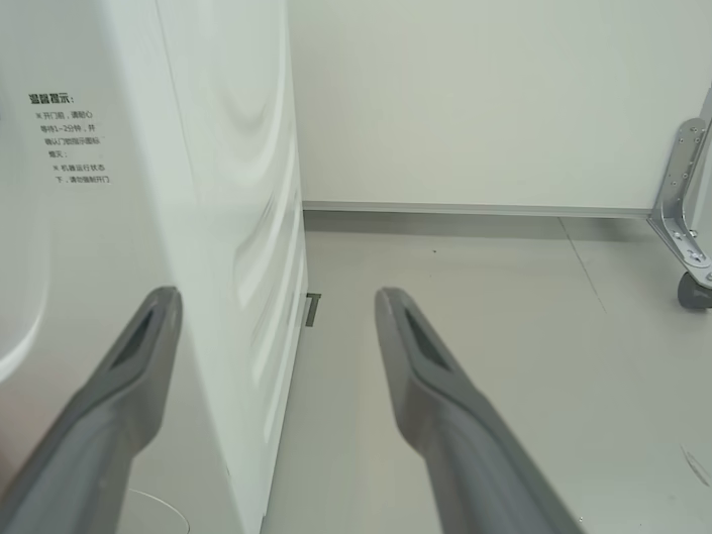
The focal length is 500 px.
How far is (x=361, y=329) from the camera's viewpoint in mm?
770

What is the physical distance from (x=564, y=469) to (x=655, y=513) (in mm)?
88

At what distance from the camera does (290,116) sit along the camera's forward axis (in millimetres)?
645

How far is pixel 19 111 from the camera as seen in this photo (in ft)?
0.676

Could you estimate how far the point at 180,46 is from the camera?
0.862 ft

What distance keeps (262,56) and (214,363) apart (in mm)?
304

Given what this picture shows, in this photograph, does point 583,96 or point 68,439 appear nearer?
point 68,439

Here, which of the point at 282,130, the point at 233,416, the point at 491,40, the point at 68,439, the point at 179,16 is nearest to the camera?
the point at 68,439

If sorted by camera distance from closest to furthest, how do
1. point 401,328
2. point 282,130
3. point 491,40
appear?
point 401,328 → point 282,130 → point 491,40

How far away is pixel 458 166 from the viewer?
88.9cm

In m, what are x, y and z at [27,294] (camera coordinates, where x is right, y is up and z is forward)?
(-0.208, -0.016, 0.279)

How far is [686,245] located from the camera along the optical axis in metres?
0.856

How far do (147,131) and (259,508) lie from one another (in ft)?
1.276

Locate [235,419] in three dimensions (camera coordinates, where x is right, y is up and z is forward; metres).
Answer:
(-0.097, -0.122, 0.380)

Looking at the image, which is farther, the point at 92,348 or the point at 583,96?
the point at 583,96

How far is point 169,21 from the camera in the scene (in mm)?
248

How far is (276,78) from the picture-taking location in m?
0.553

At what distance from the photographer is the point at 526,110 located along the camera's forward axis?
2.745ft

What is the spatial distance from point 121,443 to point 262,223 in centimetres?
42.1

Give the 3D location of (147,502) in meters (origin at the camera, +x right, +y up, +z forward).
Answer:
(-0.183, -0.208, 0.399)

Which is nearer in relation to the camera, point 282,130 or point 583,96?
point 282,130

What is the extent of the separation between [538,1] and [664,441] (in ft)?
1.922

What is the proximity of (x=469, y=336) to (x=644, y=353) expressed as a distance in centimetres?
22.2
